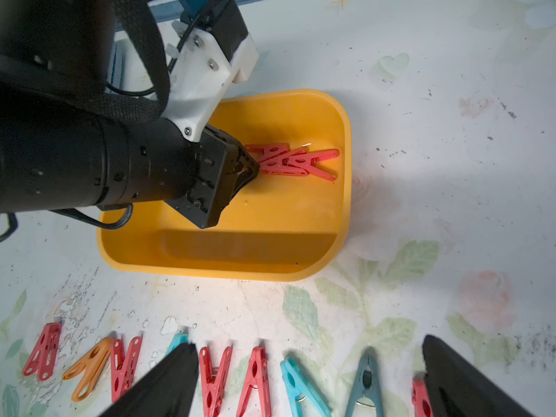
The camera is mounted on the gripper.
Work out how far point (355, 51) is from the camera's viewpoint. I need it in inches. 12.1 in
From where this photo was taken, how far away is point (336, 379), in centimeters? 19.9 cm
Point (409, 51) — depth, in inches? 11.0 in
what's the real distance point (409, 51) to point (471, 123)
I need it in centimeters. 11.8 cm
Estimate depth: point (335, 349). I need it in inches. 8.2 in
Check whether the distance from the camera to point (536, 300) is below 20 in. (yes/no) Yes
